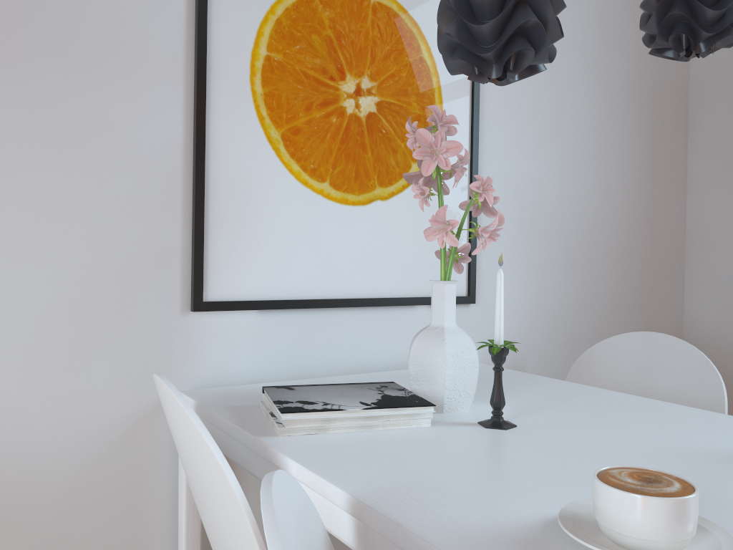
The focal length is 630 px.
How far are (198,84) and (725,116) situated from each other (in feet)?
6.08

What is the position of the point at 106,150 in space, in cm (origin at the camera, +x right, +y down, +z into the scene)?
(-48, -23, 125)

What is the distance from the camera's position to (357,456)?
0.89 meters

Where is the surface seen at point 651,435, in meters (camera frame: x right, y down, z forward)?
(0.49, 0.27, 1.03)

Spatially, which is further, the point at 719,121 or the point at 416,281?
the point at 719,121

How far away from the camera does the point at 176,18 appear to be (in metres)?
1.32

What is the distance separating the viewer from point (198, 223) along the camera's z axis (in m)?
1.34

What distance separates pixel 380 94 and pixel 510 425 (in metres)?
0.89

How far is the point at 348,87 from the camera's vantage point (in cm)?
153

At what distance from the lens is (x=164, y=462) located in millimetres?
1324

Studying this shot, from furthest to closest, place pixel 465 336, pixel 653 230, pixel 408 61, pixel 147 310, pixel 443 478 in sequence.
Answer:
pixel 653 230
pixel 408 61
pixel 147 310
pixel 465 336
pixel 443 478

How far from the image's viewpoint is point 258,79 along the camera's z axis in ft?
4.62

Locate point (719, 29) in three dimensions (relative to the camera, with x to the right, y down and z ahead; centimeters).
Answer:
(63, -40, 107)

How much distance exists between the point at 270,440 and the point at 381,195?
2.59 feet

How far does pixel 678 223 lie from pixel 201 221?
178 centimetres

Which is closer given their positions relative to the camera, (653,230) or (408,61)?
(408,61)

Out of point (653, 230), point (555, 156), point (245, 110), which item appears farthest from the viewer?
point (653, 230)

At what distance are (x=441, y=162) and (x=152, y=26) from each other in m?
0.65

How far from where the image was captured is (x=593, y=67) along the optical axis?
2.03 m

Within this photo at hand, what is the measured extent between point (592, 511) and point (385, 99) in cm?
115

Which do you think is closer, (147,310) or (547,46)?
(547,46)

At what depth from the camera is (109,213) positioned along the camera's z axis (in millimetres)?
1256

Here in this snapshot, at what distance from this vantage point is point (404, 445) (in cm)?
95
